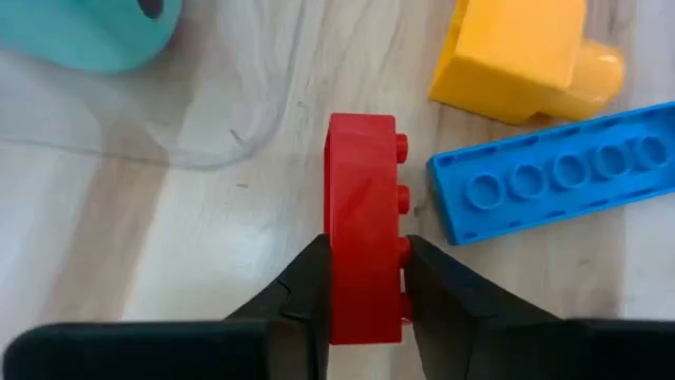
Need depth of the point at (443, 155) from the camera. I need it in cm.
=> ~11.3 cm
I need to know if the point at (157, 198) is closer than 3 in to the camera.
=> no
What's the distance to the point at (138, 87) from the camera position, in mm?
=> ~130 mm
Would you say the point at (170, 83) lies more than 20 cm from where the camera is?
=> no
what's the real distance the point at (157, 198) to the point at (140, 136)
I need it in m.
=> ~0.025 m
